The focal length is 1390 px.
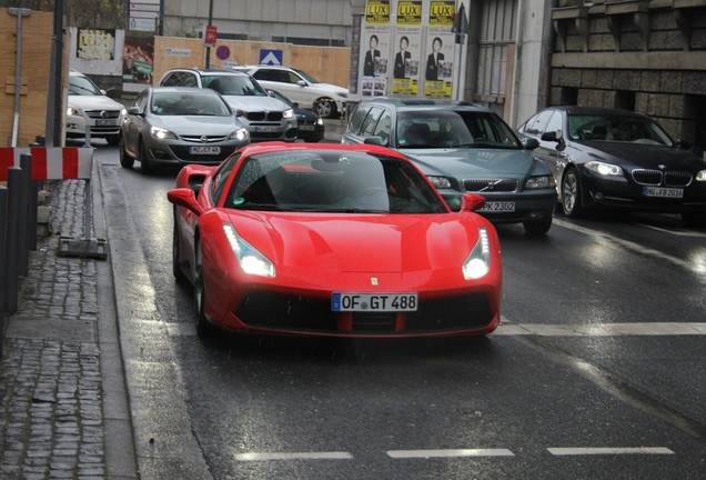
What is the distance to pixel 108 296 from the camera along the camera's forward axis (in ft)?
34.0

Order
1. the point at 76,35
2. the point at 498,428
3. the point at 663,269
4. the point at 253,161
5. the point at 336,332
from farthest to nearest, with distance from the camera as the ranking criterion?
the point at 76,35 → the point at 663,269 → the point at 253,161 → the point at 336,332 → the point at 498,428

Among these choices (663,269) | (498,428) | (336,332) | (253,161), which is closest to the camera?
(498,428)

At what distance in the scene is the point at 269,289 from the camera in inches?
328

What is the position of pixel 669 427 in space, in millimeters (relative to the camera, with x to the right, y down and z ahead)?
(1603, 946, 7016)

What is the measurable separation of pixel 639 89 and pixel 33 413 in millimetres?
24965

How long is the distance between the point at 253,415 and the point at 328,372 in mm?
1102

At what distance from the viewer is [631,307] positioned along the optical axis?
1098 cm

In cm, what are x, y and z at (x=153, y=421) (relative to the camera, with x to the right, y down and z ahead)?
(-99, 90, 687)

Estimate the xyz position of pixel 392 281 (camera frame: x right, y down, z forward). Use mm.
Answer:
(237, 251, 8352)

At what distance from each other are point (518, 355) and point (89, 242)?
497 centimetres

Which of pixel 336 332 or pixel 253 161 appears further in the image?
pixel 253 161

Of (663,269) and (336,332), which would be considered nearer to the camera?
(336,332)

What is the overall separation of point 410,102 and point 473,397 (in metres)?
10.4

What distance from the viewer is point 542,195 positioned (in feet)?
51.3

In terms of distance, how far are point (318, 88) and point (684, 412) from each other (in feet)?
139

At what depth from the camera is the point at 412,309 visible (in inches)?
327

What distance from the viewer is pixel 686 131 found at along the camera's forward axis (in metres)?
27.9

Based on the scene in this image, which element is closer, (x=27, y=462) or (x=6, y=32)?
(x=27, y=462)

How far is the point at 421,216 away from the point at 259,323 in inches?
64.7

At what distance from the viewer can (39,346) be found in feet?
27.3

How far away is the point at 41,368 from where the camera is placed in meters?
7.71

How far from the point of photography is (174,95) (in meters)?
25.2
